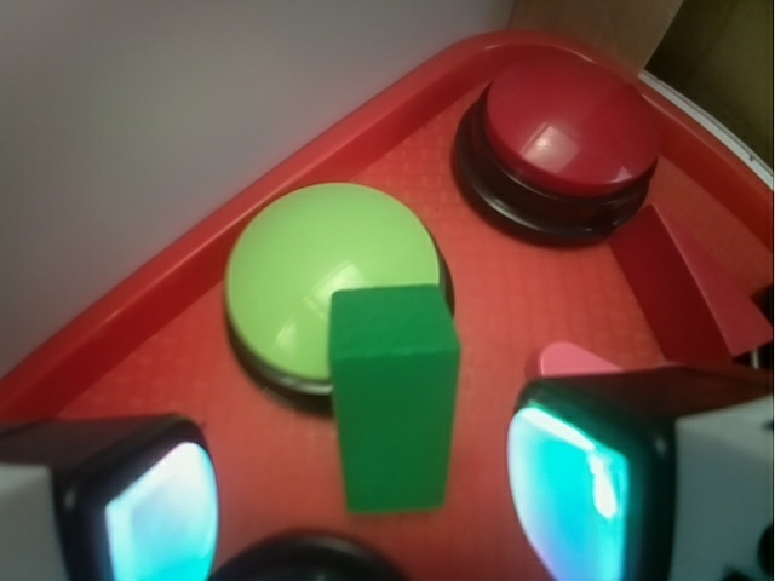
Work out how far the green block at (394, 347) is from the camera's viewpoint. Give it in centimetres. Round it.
9 cm, roughly.
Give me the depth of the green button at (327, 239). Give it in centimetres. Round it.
13 cm.
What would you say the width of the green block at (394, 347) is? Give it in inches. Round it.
Best guess: 1 in.
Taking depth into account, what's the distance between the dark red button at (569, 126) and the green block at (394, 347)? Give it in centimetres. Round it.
Estimated: 13 cm.
